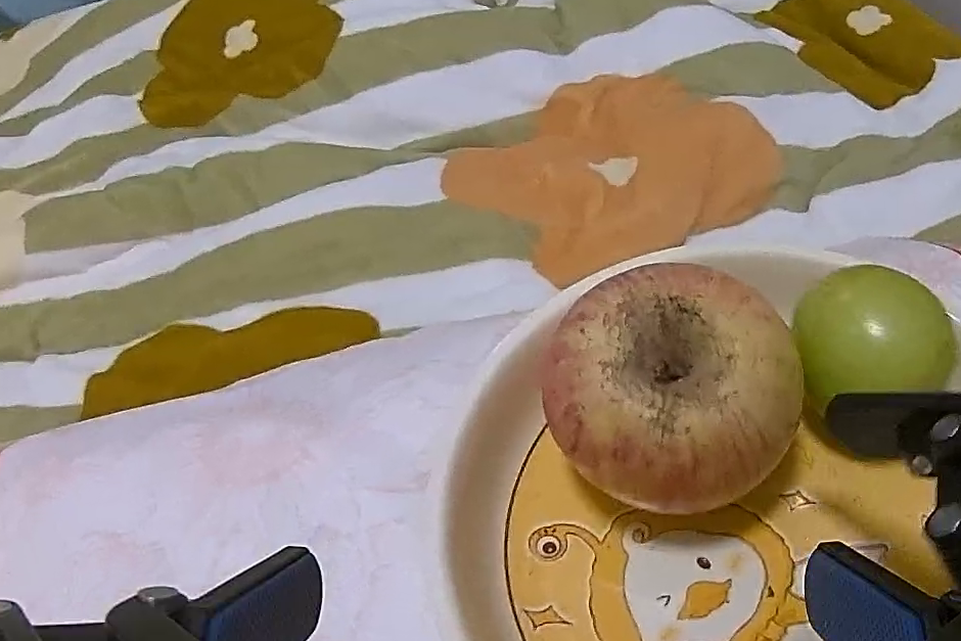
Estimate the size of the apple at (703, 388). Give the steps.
Real size ≈ 7.2 cm
Edge pixels: (541, 388), (803, 388)
Apparent size = 803 - 541 = 262 px
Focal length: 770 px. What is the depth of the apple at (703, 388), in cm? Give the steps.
Distance = focal length × real size / apparent size = 770 × 7.2 / 262 = 21.2 cm
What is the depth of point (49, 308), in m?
0.592
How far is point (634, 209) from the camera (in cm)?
58.7
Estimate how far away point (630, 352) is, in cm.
19.8
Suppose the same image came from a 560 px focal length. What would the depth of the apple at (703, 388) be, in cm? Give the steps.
Distance = focal length × real size / apparent size = 560 × 7.2 / 262 = 15.4 cm
